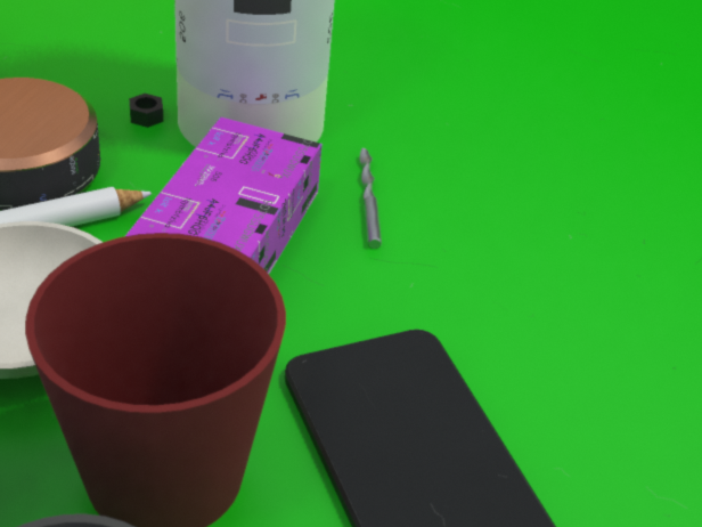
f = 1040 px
- deeper of point column 130, row 237 and the can at column 15, row 143: The can at column 15, row 143.
- the nut at column 146, row 110/point column 384, row 415 farther from lens: The nut at column 146, row 110.
- camera depth of point column 201, row 526: 16.1 inches.
- point column 80, row 110 distance from viewpoint: 22.0 inches.
- Euclidean distance point column 169, row 33 to the can at column 15, row 143: 7.8 inches.
- point column 169, row 33 or point column 188, row 110 in front: Point column 188, row 110.
- distance from point column 80, row 110 to the nut at column 146, row 110: 2.2 inches.
- point column 326, row 148 distance from lens: 24.2 inches.
